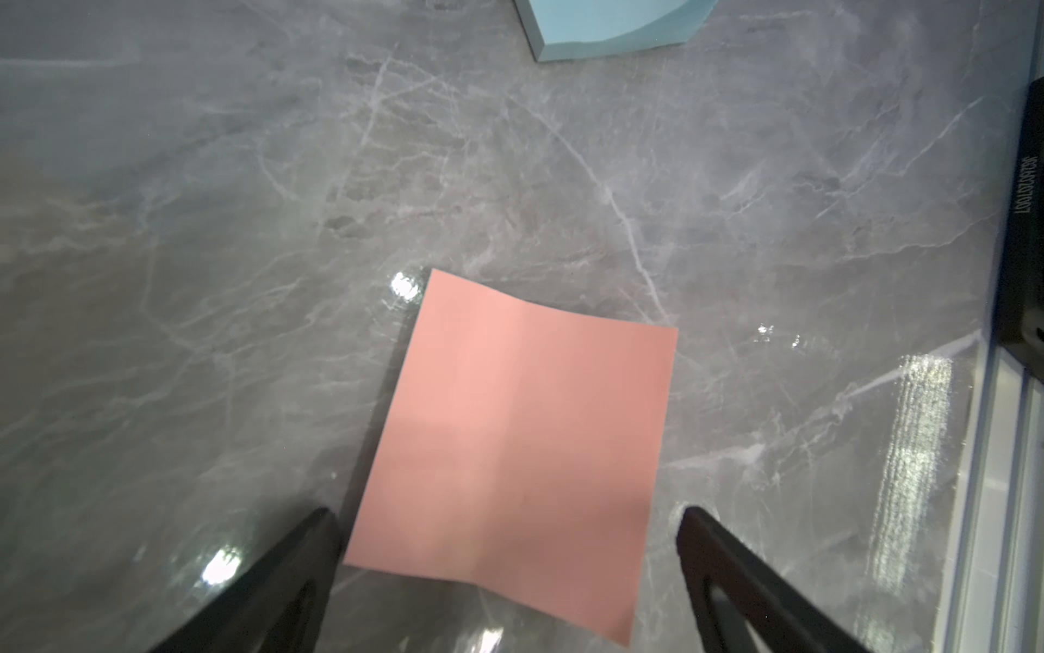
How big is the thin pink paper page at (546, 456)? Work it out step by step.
Physical span ≈ 8.0 cm
Opposite edges: (389, 410), (652, 488)
Apparent span = √((652 - 389)² + (488 - 410)²) = 274 px
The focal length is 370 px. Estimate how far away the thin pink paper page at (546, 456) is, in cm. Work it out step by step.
Distance from the camera = focal length · physical span / apparent span = 370 · 8.0 / 274 = 10.8 cm
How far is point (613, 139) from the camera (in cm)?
14.5
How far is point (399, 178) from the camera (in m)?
0.118
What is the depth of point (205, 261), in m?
0.100
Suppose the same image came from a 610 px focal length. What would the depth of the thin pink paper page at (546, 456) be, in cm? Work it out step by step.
Distance from the camera = focal length · physical span / apparent span = 610 · 8.0 / 274 = 17.8 cm
